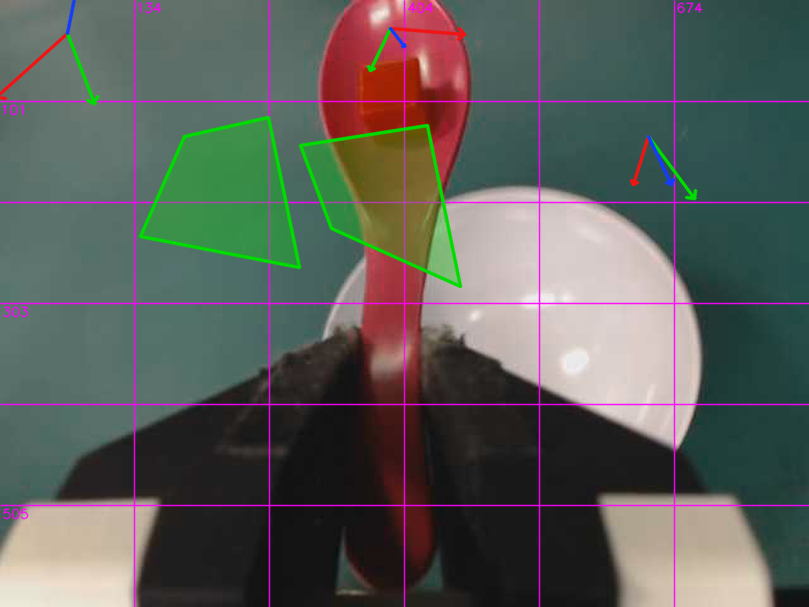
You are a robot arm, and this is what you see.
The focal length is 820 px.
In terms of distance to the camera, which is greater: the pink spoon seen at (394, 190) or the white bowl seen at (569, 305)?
the white bowl
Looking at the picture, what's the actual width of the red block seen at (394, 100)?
0.013 meters
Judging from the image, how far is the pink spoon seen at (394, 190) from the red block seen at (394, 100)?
0.018 meters
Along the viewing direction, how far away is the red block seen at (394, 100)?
0.163 meters
